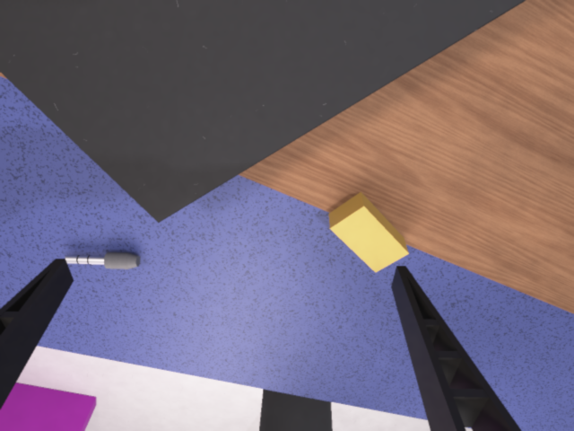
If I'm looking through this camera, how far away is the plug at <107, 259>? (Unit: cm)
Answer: 27.6 centimetres.
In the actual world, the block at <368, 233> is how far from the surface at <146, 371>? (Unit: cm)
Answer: About 158.3 centimetres.
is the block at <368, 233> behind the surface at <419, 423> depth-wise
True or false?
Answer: False
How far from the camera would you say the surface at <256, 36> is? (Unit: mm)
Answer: Roughly 160 millimetres from the viewpoint.
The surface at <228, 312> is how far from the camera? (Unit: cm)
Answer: It's roughly 31.8 centimetres from the lens.
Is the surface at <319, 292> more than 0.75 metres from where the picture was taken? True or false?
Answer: False
